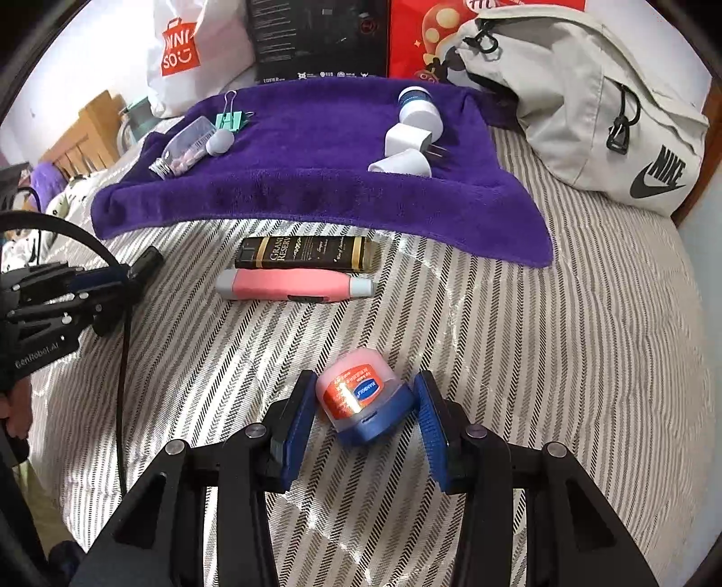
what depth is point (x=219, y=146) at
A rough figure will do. Along the camera's viewing axis, point (x=219, y=146) is 0.20 m out.
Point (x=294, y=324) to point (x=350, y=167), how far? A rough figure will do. The distance of point (x=294, y=324) from point (x=350, y=167) is about 0.13 m.
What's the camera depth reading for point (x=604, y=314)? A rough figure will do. Along the camera's viewing axis, point (x=604, y=314) is 0.14 m out.
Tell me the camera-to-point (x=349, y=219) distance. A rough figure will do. From the lens, point (x=349, y=219) is about 0.16 m away.
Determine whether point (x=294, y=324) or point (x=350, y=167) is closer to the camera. In the depth comparison of point (x=294, y=324) and point (x=350, y=167), the closer one is point (x=294, y=324).
